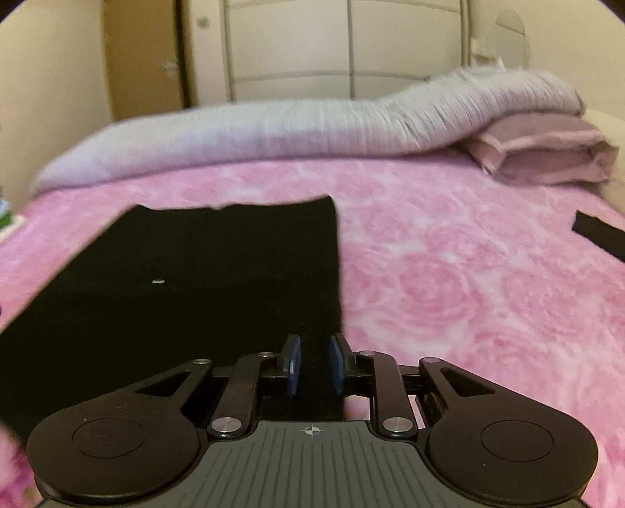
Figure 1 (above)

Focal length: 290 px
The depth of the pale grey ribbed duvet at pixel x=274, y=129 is 65.2 centimetres.
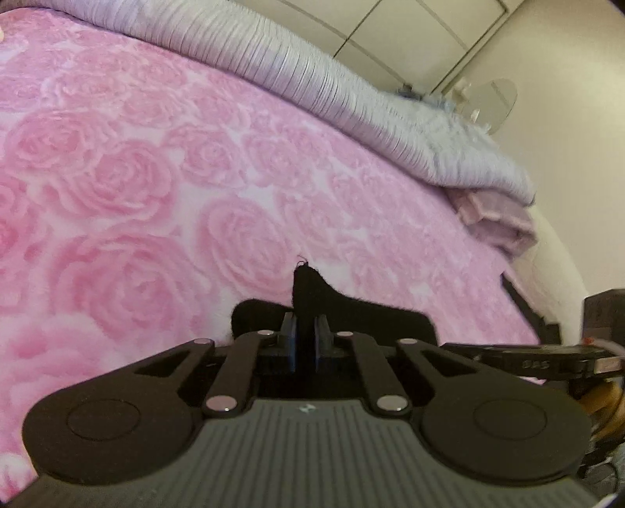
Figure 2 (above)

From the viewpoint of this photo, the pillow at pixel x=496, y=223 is 92.3 centimetres away.
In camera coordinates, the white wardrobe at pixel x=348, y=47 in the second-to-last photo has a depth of 155.4 centimetres.
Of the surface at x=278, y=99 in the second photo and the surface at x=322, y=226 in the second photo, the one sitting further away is the surface at x=278, y=99 in the second photo.
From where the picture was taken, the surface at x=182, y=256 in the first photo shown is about 33.8 centimetres away.
